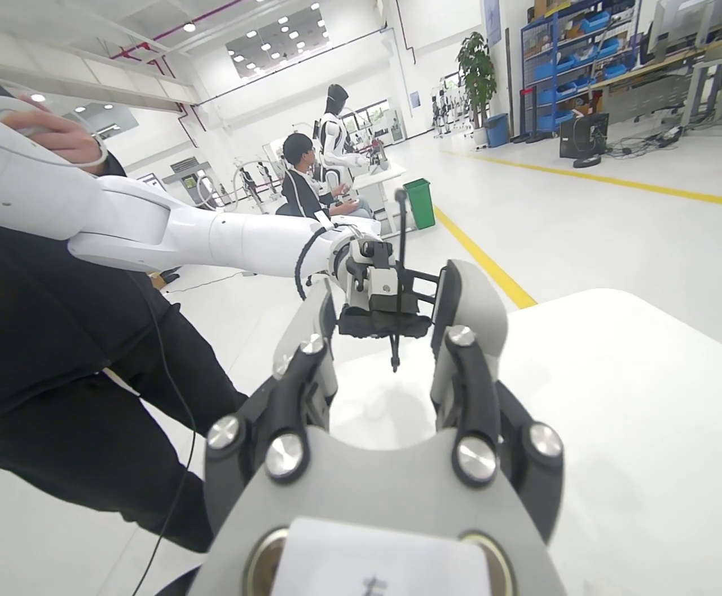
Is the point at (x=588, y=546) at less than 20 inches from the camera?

yes

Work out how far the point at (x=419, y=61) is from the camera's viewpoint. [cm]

roughly 557 centimeters

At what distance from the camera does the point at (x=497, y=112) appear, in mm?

roughly 4549 millimeters

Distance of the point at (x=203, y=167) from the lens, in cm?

roughly 548 centimeters

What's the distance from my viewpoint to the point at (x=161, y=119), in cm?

roughly 520 centimeters

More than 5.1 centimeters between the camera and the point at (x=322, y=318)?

yes

